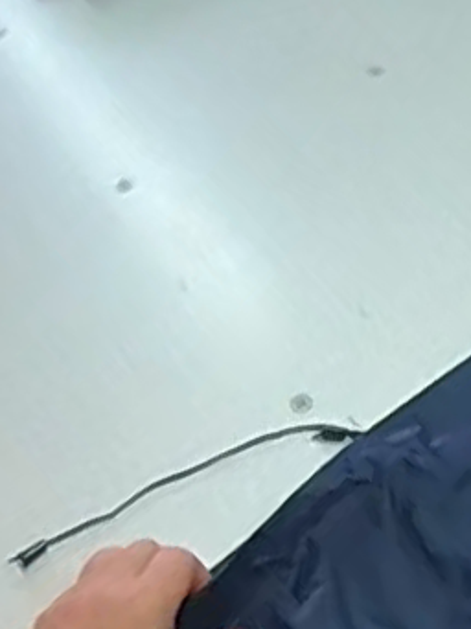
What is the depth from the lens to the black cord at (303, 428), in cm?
57.8
